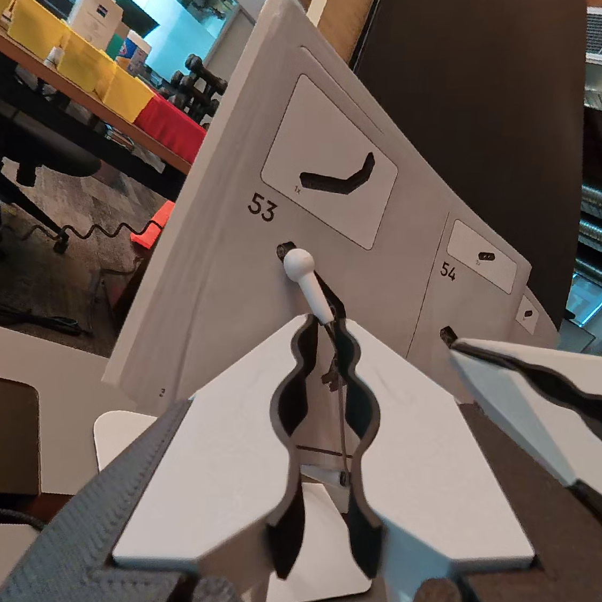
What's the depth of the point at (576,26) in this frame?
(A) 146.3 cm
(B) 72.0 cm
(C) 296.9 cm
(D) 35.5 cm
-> D
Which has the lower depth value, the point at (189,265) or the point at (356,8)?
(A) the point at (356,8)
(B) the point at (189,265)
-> B
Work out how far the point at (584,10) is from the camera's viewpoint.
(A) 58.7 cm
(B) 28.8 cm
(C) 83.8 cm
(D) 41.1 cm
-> D
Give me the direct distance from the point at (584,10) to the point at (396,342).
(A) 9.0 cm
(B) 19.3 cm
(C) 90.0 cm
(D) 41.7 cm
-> D
